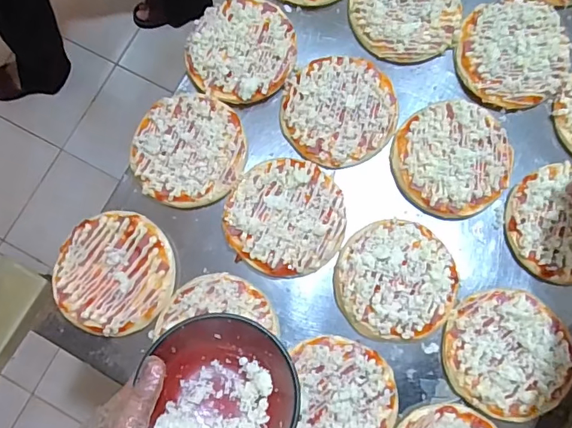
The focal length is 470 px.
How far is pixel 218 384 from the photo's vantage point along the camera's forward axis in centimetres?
47.3

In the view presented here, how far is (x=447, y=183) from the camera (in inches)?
23.26

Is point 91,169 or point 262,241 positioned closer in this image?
point 262,241

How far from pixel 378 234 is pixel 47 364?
3.657ft

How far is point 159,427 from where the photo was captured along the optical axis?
1.417 feet

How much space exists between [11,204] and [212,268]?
1076mm

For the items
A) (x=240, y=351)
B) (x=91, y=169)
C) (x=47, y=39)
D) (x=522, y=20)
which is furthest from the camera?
(x=91, y=169)

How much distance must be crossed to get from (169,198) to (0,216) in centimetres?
104.4

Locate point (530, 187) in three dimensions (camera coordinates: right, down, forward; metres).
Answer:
(0.307, -0.033, 0.593)

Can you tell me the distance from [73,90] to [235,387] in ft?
4.188

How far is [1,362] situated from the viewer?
4.190ft

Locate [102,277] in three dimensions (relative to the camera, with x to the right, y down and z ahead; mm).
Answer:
(-229, 79, 588)

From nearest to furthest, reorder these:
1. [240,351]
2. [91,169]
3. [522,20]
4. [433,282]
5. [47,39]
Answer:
[240,351] < [433,282] < [522,20] < [47,39] < [91,169]

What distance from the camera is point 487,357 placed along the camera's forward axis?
555 millimetres

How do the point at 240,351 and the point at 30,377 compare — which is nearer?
the point at 240,351

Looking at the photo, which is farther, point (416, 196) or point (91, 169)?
point (91, 169)

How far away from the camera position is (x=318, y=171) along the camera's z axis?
0.605 meters

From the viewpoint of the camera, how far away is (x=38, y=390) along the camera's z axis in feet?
4.238

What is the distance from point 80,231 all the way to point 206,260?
0.536 ft

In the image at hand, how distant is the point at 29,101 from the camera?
1.449 metres

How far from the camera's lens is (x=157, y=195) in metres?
0.605

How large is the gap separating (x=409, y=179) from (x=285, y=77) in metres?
0.211

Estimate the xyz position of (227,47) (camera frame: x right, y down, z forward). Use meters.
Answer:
(-0.079, -0.222, 0.629)
